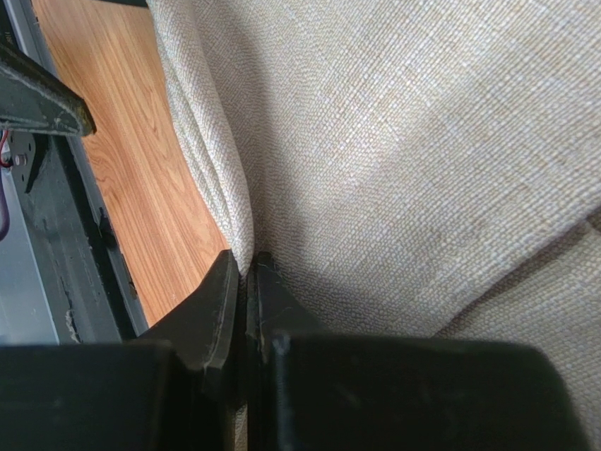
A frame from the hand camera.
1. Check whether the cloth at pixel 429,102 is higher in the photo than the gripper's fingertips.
Yes.
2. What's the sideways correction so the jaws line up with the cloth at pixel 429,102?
Right: 4.2 centimeters.
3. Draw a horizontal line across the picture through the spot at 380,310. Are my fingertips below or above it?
Above.
